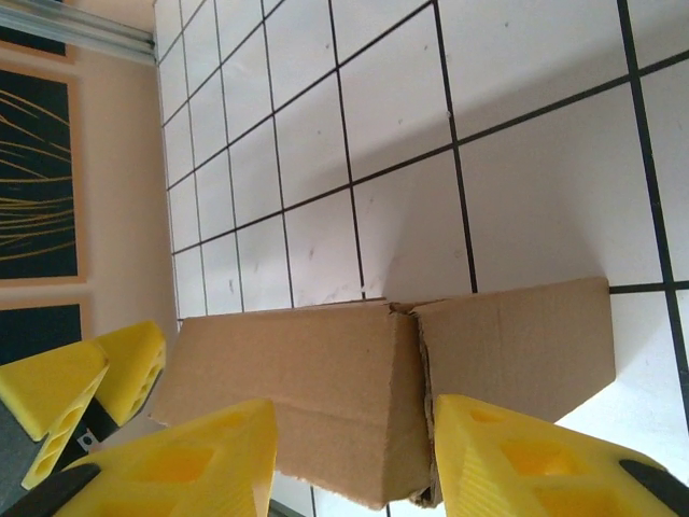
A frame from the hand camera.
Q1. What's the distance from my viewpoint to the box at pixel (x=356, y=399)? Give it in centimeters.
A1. 11.3 cm

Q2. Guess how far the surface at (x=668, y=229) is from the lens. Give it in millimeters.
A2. 191 mm

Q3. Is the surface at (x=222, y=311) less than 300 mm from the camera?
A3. nope

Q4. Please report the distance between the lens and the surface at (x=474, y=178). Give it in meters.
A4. 0.264 m

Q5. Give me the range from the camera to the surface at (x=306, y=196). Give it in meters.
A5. 0.392 m

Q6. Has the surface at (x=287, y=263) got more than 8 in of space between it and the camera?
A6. yep

